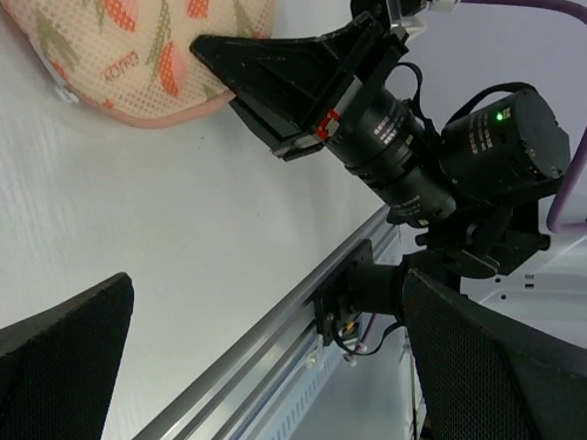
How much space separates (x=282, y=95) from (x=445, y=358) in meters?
0.210

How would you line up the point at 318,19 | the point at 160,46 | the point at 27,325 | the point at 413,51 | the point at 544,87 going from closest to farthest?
the point at 27,325, the point at 160,46, the point at 318,19, the point at 544,87, the point at 413,51

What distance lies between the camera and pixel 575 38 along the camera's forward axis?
680mm

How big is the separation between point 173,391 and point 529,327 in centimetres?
26.4

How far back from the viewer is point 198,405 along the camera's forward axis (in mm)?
330

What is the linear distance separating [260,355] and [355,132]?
22.3 centimetres

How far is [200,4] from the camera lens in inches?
10.10

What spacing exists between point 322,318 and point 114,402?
293 mm

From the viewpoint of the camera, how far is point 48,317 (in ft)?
0.331

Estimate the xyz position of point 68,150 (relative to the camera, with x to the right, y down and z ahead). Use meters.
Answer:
(-0.115, -0.036, 0.229)

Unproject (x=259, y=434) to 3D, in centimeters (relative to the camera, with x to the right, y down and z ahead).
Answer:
(-3.1, 19.1, 40.6)

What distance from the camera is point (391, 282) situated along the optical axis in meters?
0.553

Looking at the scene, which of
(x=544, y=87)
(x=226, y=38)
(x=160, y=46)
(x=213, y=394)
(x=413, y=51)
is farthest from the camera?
(x=413, y=51)

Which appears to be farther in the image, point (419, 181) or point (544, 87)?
point (544, 87)

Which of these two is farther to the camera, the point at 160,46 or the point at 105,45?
the point at 160,46

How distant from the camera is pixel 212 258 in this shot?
1.132ft

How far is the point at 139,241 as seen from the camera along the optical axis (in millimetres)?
276

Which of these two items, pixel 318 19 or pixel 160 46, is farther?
pixel 318 19

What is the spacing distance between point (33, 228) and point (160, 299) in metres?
0.101

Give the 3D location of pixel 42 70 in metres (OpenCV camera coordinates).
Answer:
(-0.117, -0.070, 0.208)

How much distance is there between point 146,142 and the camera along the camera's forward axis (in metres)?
0.280

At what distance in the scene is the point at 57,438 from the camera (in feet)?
0.310

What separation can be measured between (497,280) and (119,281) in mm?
446
